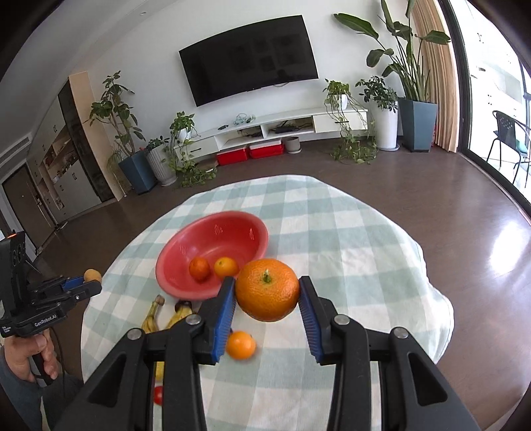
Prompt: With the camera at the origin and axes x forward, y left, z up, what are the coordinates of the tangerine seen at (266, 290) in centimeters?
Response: (10.3, 0.0, -3.2)

